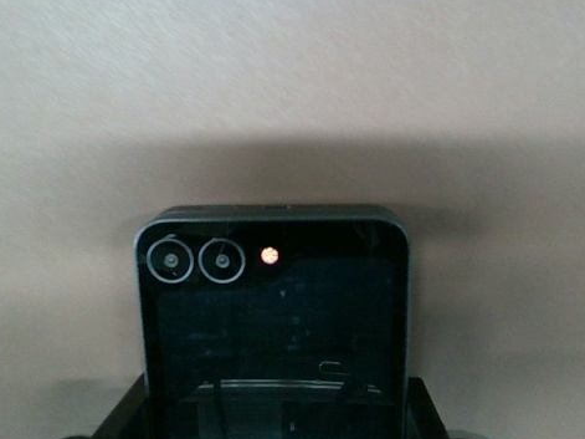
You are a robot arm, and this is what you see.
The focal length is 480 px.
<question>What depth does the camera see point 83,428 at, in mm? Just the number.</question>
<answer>157</answer>
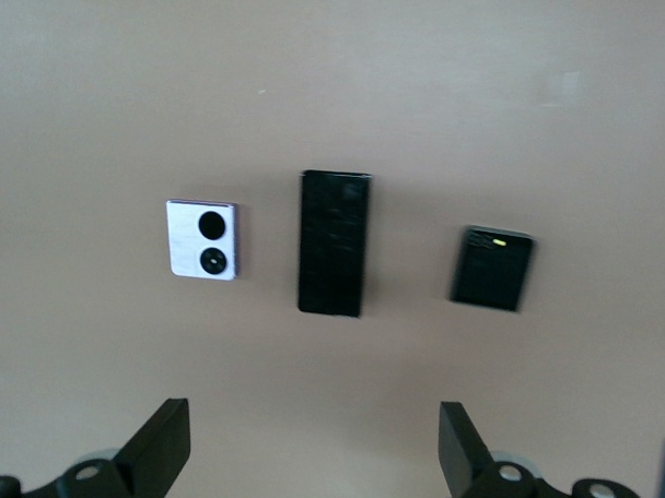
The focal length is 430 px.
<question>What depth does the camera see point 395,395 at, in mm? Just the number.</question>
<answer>495</answer>
